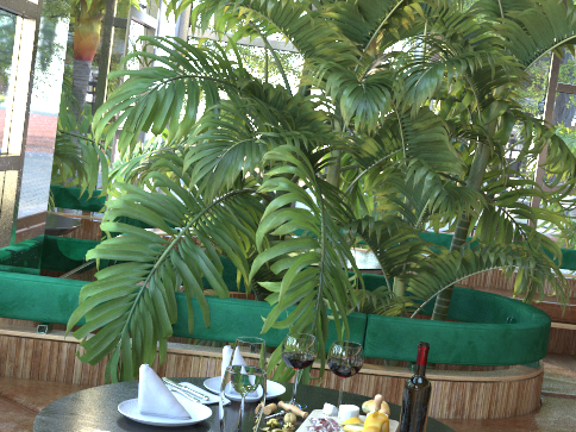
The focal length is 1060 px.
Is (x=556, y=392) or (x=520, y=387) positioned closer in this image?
(x=520, y=387)

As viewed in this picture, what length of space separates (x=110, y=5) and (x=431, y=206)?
175 cm

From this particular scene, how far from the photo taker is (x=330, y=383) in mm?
4130

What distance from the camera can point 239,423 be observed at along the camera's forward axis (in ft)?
8.12

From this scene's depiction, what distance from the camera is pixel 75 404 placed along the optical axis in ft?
9.38

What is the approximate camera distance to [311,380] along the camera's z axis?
13.6 feet

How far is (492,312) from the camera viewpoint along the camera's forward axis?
5.06 m

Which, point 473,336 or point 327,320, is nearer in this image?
point 327,320

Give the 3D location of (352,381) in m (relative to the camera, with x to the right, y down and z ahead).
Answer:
(0.25, 0.64, 4.12)

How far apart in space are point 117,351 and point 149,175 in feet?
2.36

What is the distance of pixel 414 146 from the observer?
4.56 metres

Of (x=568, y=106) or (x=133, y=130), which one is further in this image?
(x=568, y=106)

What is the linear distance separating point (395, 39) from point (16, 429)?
5468 millimetres

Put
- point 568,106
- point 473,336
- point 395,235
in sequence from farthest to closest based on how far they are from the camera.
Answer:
point 568,106 > point 395,235 > point 473,336

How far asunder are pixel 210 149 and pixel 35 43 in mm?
757

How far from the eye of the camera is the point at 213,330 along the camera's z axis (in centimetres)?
412

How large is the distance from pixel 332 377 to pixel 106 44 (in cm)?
182

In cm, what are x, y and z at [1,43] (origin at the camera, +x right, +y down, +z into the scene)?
(-105, -64, 419)

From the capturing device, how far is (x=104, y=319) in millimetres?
3940

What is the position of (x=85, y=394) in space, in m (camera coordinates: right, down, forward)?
(-0.53, 0.47, 2.96)

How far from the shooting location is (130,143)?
4.19 m

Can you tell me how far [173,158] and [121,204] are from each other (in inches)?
15.9

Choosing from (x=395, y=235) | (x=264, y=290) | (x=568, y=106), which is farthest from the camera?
(x=568, y=106)
